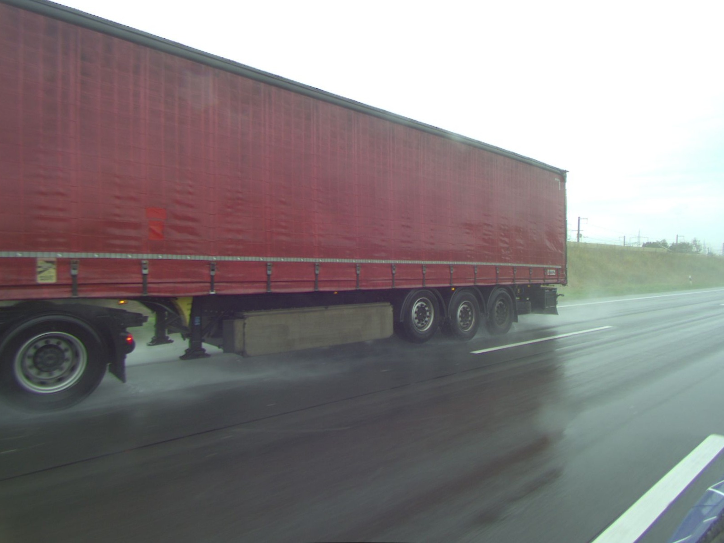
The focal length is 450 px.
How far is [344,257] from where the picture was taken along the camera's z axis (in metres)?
6.86

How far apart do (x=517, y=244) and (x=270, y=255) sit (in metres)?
6.20

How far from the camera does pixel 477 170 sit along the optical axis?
9.20m

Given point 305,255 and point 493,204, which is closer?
point 305,255

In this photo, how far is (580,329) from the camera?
35.2ft

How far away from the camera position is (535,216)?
35.0ft

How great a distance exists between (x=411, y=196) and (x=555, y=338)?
13.9 feet

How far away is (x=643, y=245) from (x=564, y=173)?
58.3 meters

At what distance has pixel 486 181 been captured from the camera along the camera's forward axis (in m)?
9.42

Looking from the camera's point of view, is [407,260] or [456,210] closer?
[407,260]

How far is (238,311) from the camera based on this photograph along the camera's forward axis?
20.0 ft

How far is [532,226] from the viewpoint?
10.6m

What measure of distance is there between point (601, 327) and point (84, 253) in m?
10.8

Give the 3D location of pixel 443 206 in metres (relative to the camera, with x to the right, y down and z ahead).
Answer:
(1.55, -1.19, 8.49)

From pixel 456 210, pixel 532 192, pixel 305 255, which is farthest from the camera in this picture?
pixel 532 192

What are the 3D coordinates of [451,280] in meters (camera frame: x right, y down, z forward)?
(1.73, 0.16, 8.61)

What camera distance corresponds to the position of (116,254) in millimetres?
4823

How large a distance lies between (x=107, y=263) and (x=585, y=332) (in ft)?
30.5

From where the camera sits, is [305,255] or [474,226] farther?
[474,226]

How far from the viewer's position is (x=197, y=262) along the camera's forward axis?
213 inches

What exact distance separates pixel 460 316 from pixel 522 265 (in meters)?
2.49

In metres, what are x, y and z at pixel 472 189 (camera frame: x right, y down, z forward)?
(2.25, -1.60, 9.09)

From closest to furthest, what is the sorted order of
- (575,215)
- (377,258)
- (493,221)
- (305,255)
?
(305,255) < (377,258) < (493,221) < (575,215)
